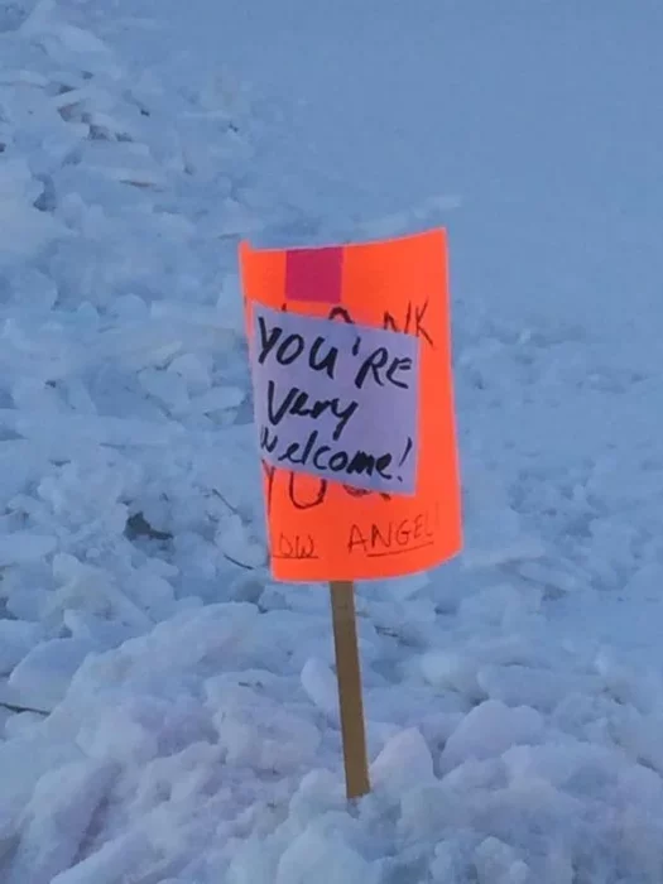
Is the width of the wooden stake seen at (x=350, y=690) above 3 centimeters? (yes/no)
No
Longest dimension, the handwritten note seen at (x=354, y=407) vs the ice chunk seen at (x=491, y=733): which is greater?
handwritten note
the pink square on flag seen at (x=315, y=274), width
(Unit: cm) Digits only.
5
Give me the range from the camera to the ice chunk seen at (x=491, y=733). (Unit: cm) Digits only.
191
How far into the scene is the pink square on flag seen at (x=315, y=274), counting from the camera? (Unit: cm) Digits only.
159
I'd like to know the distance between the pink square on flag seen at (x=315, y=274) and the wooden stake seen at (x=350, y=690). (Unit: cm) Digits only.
35
